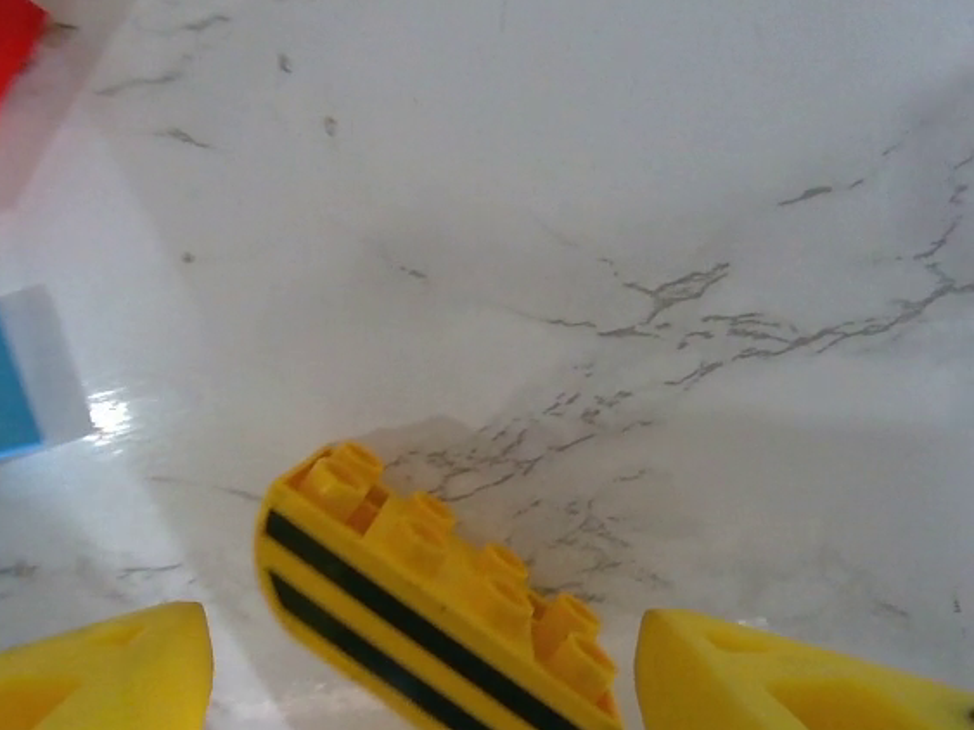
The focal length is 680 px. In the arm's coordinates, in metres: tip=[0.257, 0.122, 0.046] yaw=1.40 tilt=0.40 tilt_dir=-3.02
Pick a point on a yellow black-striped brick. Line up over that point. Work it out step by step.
Yellow black-striped brick: at (438, 625)
Where the gripper would land: (430, 621)
Error right in the image ≈ 0.001 m
Error up in the image ≈ -0.001 m
Image right, in the arm's axes = (cos(yaw), sin(yaw)) = (cos(1.40), sin(1.40)) = (0.170, 0.985)
Image up, in the arm's axes = (-sin(yaw), cos(yaw)) = (-0.985, 0.170)
Move = error right × image right + error up × image up = 0.001 × (0.170, 0.985) + (-0.001) × (-0.985, 0.170) = (0.001, 0.001) m
Target = tip + move = (0.257, 0.122) + (0.001, 0.001) = (0.258, 0.123) m
Length of the move = √(0.001² + 0.001²) = 0.001 m
Lined up already (within 0.02 m)? 0.001 < 0.02, so yes
